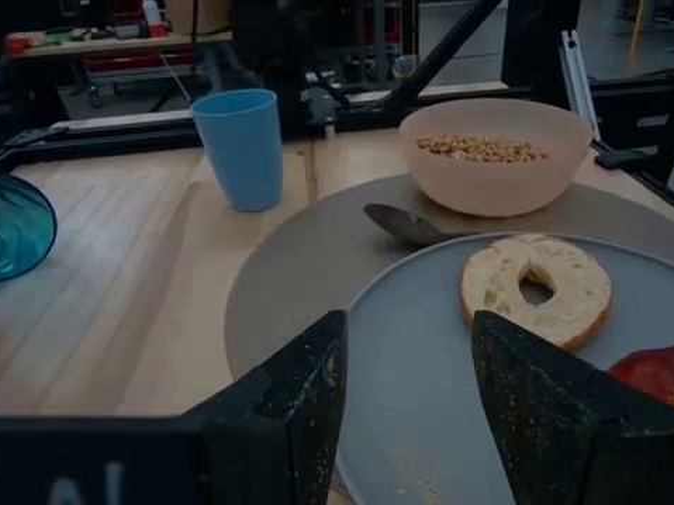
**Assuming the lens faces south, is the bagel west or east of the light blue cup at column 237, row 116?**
West

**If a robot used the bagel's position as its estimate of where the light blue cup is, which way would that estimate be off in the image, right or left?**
Right

